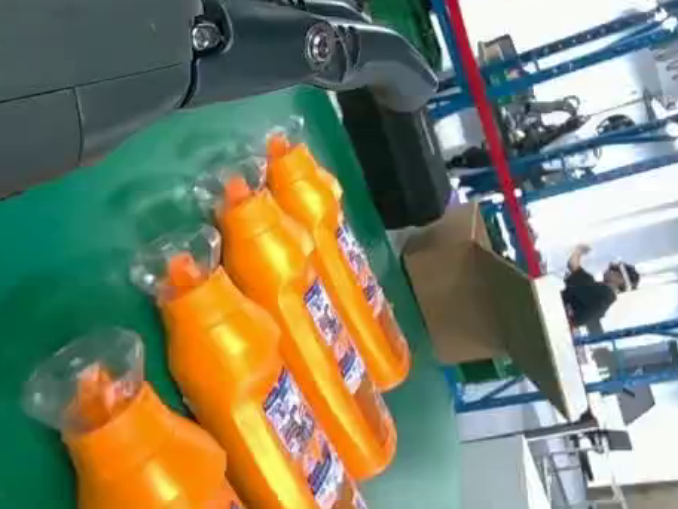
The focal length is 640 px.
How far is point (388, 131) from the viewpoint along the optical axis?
3.184 ft

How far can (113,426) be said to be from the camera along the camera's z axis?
0.305 m

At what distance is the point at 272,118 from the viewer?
2.390ft

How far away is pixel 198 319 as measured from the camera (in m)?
0.401

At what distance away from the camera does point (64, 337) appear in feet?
1.130

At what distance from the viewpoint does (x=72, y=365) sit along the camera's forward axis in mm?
306

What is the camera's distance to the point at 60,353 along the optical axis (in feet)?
1.031
